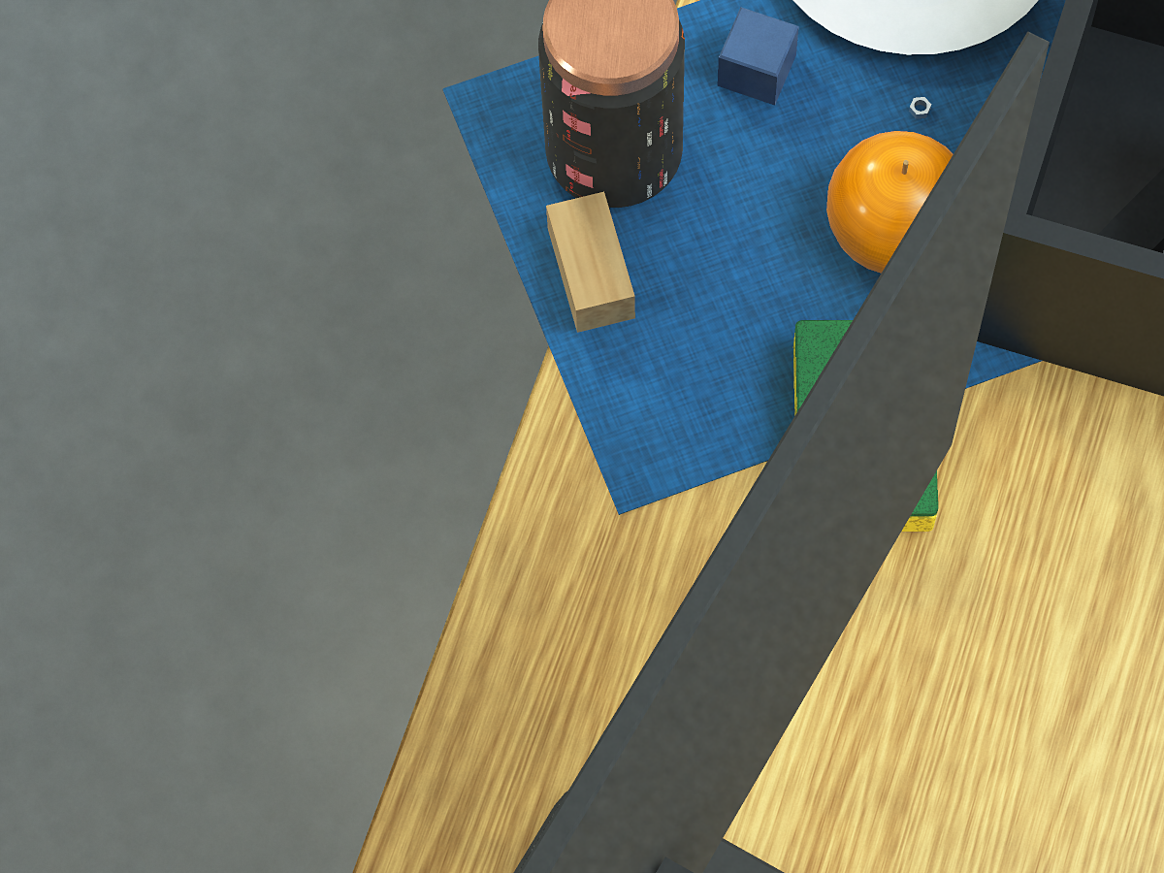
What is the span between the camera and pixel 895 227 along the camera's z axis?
1434mm

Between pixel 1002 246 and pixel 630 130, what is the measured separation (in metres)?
0.19

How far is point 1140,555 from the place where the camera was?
142.8 cm

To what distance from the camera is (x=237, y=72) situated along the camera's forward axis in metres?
2.50

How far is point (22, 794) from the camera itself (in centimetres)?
226.4

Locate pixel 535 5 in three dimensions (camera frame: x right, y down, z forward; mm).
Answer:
(-39, -363, 2518)

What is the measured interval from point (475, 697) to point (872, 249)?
28.8 centimetres

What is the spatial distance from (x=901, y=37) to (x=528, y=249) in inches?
8.70

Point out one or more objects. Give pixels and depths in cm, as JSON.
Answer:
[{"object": "cube", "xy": [758, 55], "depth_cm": 150.0}, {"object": "nut", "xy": [920, 102], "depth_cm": 152.1}]

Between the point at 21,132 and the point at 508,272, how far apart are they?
42.7 centimetres

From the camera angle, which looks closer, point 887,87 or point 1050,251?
point 1050,251

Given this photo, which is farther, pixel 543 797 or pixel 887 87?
pixel 887 87

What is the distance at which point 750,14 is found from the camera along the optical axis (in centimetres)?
150.9

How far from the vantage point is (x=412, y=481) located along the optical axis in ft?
7.73

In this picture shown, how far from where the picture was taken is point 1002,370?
4.808 feet

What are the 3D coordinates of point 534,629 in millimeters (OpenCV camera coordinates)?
(-22, 92, 1421)

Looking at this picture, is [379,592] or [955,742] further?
[379,592]

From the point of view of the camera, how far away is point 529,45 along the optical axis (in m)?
2.50
